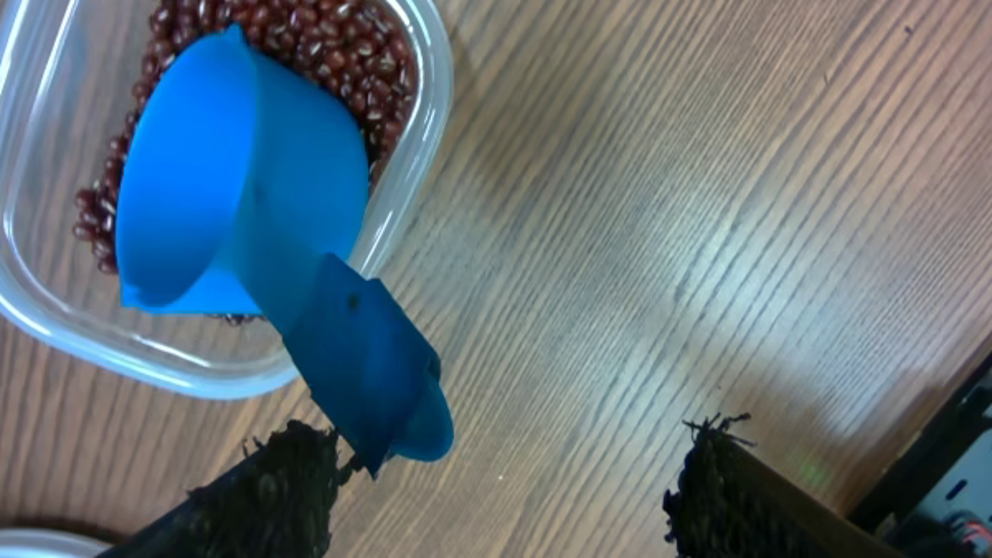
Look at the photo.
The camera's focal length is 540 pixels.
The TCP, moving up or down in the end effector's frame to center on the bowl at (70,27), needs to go 0.068 m up.
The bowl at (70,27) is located 0.173 m from the end effector's fingertips.
